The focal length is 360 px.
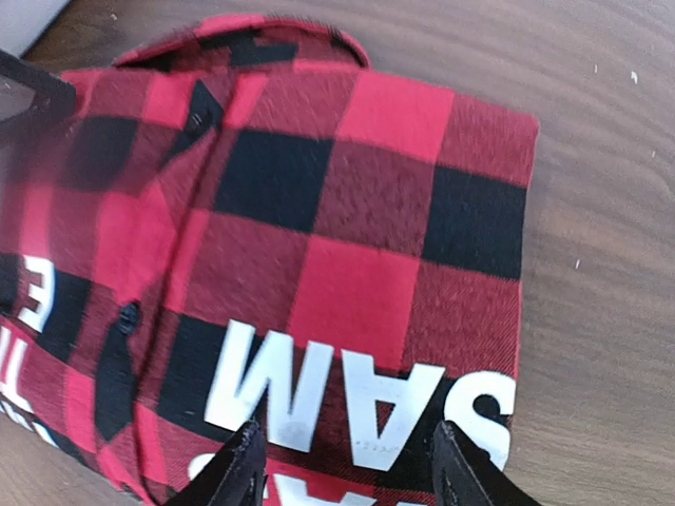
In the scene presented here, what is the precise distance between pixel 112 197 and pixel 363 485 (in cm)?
14.8

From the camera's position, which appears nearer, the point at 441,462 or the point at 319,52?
the point at 441,462

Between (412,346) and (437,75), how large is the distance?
0.133 m

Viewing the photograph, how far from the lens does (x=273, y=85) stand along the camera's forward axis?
13.4cm

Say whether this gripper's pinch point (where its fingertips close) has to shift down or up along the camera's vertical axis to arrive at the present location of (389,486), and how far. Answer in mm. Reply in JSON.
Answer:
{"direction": "down", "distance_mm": 26}

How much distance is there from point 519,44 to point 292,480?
0.236m

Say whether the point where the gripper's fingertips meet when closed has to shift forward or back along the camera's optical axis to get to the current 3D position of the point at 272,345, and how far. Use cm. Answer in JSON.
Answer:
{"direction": "forward", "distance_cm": 2.4}

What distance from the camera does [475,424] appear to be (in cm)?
10.5

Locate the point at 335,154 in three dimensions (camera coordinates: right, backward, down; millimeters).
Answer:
(-2, -126, -35)

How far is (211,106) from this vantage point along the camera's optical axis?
0.133 metres

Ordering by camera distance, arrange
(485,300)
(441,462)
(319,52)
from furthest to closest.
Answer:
(319,52), (485,300), (441,462)

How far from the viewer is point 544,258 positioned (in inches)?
5.70

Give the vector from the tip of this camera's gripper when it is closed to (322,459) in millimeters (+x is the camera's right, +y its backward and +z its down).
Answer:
(-9, -15, 16)

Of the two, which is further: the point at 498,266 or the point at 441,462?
the point at 498,266

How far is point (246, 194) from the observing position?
0.126 meters

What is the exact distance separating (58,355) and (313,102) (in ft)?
0.516

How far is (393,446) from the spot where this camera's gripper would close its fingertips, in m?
0.023

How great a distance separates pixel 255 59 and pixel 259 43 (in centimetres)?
1.0

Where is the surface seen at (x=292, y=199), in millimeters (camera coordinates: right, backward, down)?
(-18, -125, -18)

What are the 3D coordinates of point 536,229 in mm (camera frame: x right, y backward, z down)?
(88, -147, -10)

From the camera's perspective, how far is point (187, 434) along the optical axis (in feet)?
0.363

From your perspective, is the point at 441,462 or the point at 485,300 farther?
the point at 485,300

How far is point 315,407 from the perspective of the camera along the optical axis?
0.111 metres

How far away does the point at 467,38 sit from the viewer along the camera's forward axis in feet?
0.544

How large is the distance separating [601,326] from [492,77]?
13.6 centimetres

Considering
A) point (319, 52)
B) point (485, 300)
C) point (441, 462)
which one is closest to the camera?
point (441, 462)

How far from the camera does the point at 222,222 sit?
125 mm
